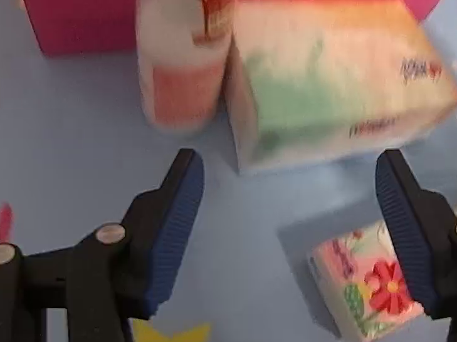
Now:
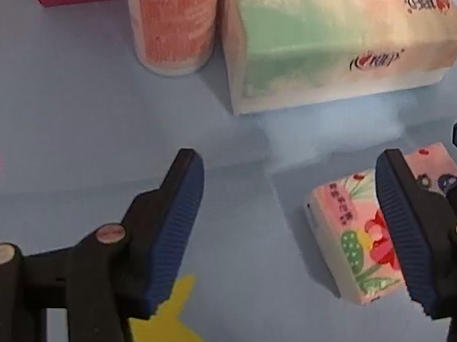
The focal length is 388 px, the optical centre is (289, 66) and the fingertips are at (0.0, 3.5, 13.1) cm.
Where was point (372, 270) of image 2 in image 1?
[372, 316]
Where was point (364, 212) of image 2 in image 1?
[364, 266]
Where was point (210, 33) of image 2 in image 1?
[216, 93]
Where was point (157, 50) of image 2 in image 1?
[166, 113]
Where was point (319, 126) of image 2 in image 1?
[319, 183]
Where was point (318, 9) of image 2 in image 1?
[322, 83]
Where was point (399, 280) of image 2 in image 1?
[395, 321]
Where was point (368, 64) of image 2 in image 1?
[367, 130]
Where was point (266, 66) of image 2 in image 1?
[274, 134]
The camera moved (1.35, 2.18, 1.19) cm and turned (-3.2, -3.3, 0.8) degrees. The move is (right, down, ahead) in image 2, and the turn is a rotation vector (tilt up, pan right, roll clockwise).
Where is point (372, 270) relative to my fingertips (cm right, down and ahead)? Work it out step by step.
Match in image 1: (372, 316)
Lens distortion: too large to triangulate
Estimated depth ≈ 13.2 cm
Right of the camera ≈ 3.2 cm
Down from the camera ≈ 7.9 cm
Offset = (right, down, depth) − fingertips = (3.2, 7.9, 13.2) − (0.0, 3.5, 13.1) = (3.2, 4.4, 0.1) cm
If I closed now, would that point be between the fingertips? no
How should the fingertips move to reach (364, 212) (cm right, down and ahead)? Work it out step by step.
Match in image 1: (364, 266)
Lens distortion: too large to triangulate
Estimated depth ≈ 14.6 cm
Right of the camera ≈ 3.0 cm
Down from the camera ≈ 5.9 cm
Offset = (right, down, depth) − fingertips = (3.0, 5.9, 14.6) − (0.0, 3.5, 13.1) = (3.0, 2.4, 1.5) cm
If I closed now, would that point be between the fingertips? no
